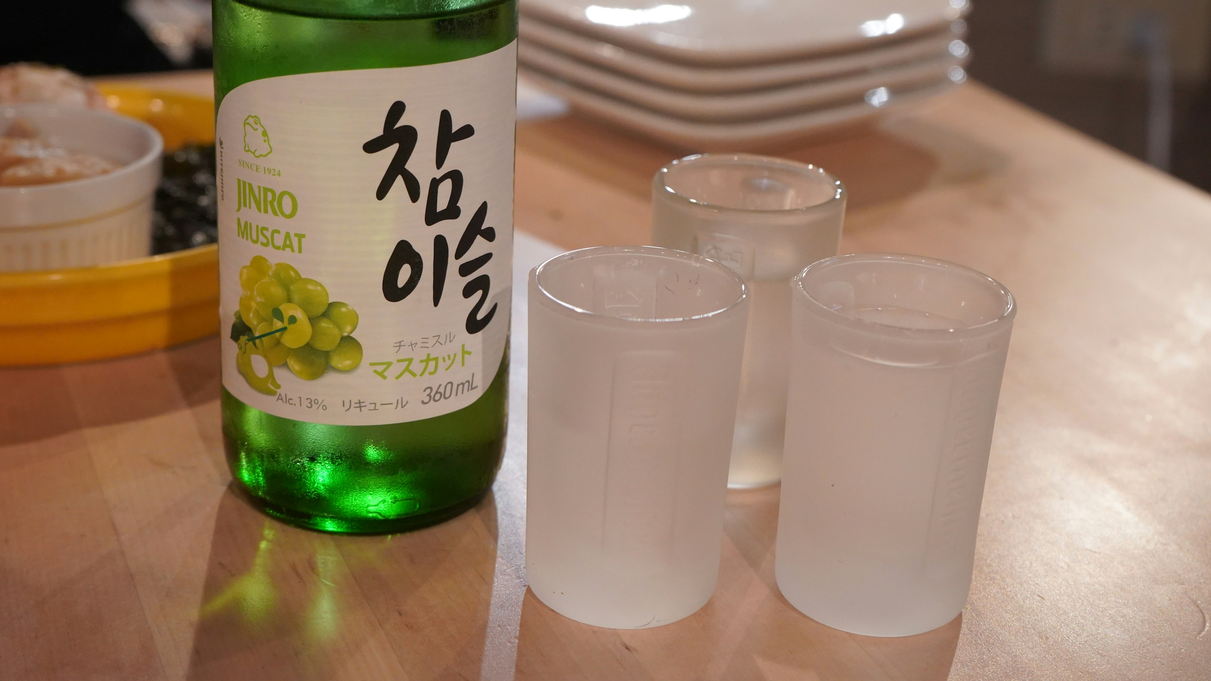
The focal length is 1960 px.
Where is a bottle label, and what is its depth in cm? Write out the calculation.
Location: (368, 240)
Opposite edges: (328, 422), (403, 68)
Size in pixels = √((403 - 328)² + (422 - 68)²) = 362 px
Actual size ≈ 7.4 cm
Depth = focal length × actual size / size in pixels = 1960 × 7.4 / 362 = 40.1 cm
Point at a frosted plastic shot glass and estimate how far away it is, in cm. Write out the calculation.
Location: (628, 432)
Opposite edges: (618, 628), (642, 246)
Size in pixels = √((642 - 618)² + (628 - 246)²) = 383 px
Actual size ≈ 7.6 cm
Depth = focal length × actual size / size in pixels = 1960 × 7.6 / 383 = 38.9 cm
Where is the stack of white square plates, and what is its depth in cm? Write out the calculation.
Location: (733, 40)
Opposite edges: (524, 28), (967, 48)
Size in pixels = √((967 - 524)² + (48 - 28)²) = 443 px
Actual size ≈ 14.9 cm
Depth = focal length × actual size / size in pixels = 1960 × 14.9 / 443 = 65.9 cm
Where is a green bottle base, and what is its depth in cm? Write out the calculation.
Location: (368, 465)
Opposite edges: (234, 473), (499, 457)
Size in pixels = √((499 - 234)² + (473 - 457)²) = 265 px
Actual size ≈ 5.7 cm
Depth = focal length × actual size / size in pixels = 1960 × 5.7 / 265 = 42.2 cm
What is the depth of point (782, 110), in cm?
63.1
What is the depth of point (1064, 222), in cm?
59.9
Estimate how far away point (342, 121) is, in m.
0.390
